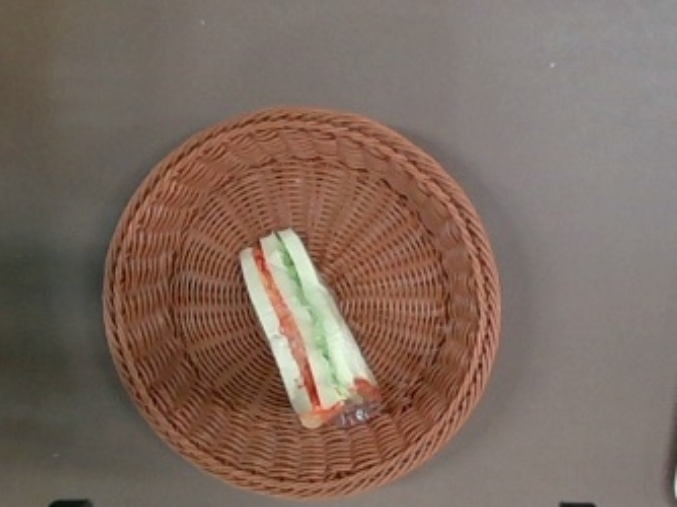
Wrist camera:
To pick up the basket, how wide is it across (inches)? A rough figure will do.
Maybe 11 in.
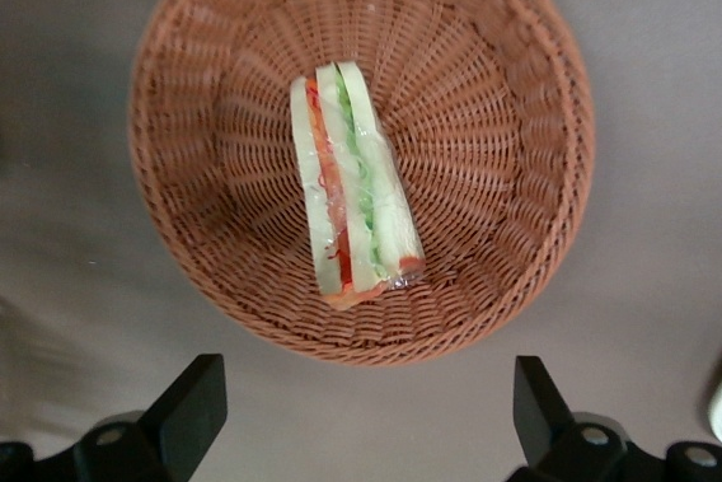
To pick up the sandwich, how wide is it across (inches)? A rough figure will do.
Maybe 2 in.
